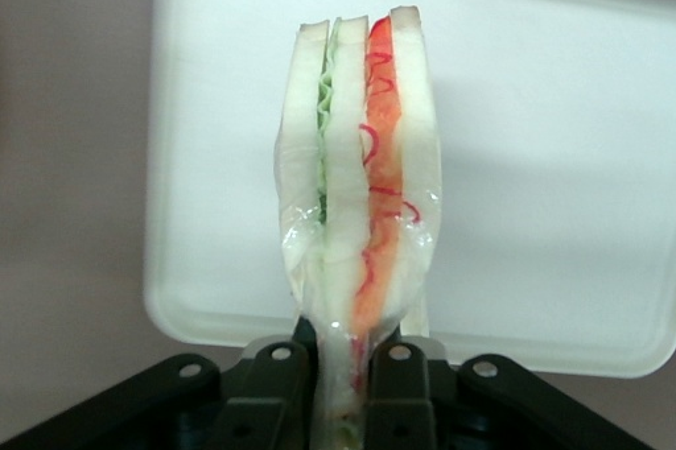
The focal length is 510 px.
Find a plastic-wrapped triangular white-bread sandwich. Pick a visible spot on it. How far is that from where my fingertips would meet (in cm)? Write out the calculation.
Where the fingertips would meet: pixel (356, 313), depth ≈ 16.3 cm
Plastic-wrapped triangular white-bread sandwich: pixel (357, 143), depth ≈ 14.0 cm
Forward = object depth - fingertip depth = 14.0 - 16.3 = -2.3 cm
Right of the fingertips ≈ 0.2 cm
Down from the fingertips ≈ -5.4 cm
Total distance = √(forward² + right² + down²) = √((-2.3)² + 0.2² + (-5.4)²) = 5.9 cm
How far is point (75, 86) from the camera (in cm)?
32.5
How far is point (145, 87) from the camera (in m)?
0.328
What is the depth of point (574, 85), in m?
0.343
